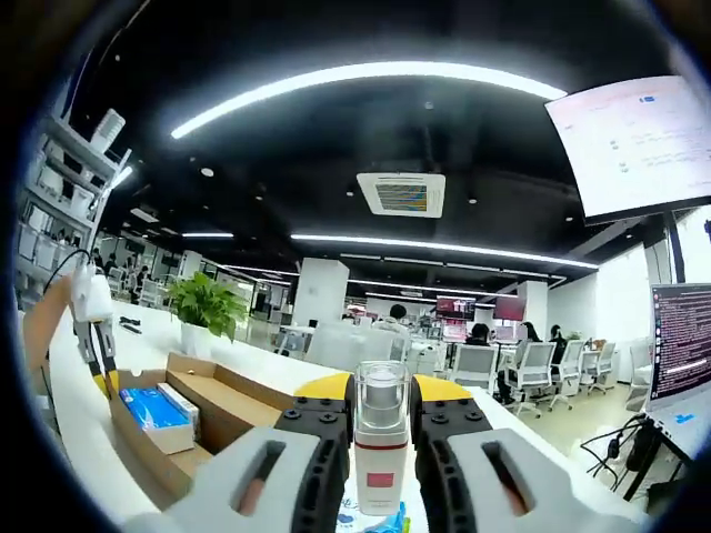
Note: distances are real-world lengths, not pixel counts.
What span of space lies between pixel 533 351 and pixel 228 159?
14.566 ft

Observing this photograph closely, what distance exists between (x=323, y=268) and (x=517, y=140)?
12.993 ft

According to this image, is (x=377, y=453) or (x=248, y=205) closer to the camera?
(x=377, y=453)

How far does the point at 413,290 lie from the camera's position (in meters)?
4.112

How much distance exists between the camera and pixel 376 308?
4142 millimetres

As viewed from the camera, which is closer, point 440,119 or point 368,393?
point 368,393

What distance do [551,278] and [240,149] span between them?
6072 mm

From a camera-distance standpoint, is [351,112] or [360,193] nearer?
[351,112]

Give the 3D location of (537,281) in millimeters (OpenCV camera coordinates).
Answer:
(3537, 239, 4202)

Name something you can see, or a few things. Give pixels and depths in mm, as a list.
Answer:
- small bottle [380,444]: 88 mm

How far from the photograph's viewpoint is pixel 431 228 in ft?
11.393

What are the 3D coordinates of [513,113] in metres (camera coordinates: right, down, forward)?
(1.206, -1.355, 1.416)

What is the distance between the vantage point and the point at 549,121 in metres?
1.323

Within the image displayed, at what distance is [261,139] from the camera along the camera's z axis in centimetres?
210.7

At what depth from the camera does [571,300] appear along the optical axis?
3649 millimetres

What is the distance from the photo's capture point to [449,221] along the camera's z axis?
3.212 meters

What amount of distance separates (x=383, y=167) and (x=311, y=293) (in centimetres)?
292.8

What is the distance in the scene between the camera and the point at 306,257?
467.6 cm
